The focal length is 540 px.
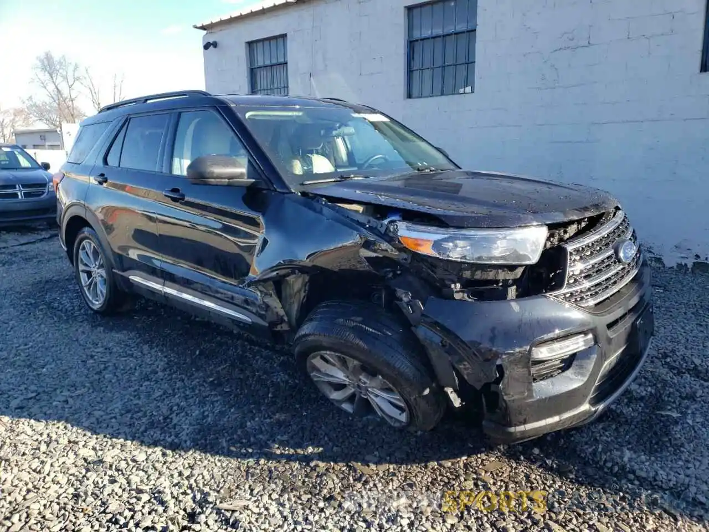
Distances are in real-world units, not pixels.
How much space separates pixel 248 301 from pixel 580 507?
1.99 m

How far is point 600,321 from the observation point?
240 centimetres

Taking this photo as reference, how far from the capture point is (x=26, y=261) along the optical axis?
7281 mm

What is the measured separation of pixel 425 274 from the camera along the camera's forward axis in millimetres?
2371

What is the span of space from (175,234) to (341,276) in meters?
1.46

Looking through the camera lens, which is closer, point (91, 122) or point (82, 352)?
point (82, 352)

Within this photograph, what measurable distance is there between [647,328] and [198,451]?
2.43 m

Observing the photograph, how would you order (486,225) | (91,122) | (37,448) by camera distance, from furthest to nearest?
1. (91,122)
2. (37,448)
3. (486,225)

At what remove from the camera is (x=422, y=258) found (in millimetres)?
2354

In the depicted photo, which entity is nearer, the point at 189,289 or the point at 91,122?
the point at 189,289

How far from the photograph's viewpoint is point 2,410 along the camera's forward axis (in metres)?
3.21

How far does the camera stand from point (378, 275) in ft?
8.27

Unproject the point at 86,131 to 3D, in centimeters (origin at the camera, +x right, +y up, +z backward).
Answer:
(-248, 125, -497)

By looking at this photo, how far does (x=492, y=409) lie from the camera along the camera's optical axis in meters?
2.31

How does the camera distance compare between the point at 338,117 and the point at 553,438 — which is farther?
the point at 338,117

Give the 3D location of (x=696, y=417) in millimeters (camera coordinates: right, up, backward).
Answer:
(1923, -852, -3027)

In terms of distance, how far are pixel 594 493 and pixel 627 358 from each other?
67 cm

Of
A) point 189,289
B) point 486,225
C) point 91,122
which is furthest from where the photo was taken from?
point 91,122

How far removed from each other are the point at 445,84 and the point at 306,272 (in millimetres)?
6388

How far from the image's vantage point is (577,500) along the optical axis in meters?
2.41

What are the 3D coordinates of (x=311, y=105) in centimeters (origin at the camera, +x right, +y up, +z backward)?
(-31, 113, -379)

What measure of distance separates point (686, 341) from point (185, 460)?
363 centimetres

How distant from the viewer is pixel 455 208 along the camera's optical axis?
243cm
